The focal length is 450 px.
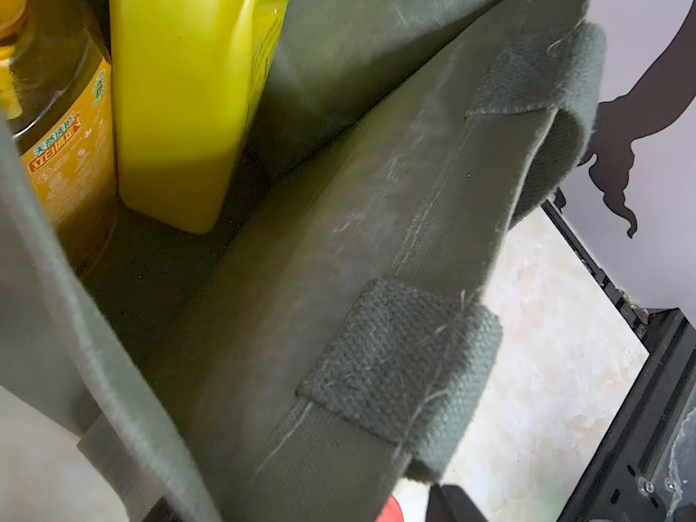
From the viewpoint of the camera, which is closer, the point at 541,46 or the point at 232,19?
the point at 541,46

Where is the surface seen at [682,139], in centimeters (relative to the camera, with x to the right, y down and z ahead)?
(36.2, -12.4, 52.7)

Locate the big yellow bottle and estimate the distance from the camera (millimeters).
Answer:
(195,49), 189 millimeters

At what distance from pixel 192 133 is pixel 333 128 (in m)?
0.080

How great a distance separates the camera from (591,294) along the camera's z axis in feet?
1.838

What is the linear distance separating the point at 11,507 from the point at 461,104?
0.319 meters

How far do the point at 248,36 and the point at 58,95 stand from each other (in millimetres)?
80

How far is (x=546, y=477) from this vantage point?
0.444m

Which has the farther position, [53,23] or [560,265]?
[560,265]

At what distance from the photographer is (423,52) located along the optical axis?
20.7cm

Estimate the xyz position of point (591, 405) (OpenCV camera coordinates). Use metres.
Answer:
(0.255, 0.143, 0.502)

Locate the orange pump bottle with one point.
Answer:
[48,83]

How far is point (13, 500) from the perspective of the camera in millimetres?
254

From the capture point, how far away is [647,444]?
0.512 metres

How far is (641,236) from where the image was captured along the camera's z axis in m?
0.607

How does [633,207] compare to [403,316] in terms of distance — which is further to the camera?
[633,207]

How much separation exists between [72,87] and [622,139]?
0.591 meters

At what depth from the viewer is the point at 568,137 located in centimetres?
14.0

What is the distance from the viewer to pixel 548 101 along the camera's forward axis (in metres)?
0.133
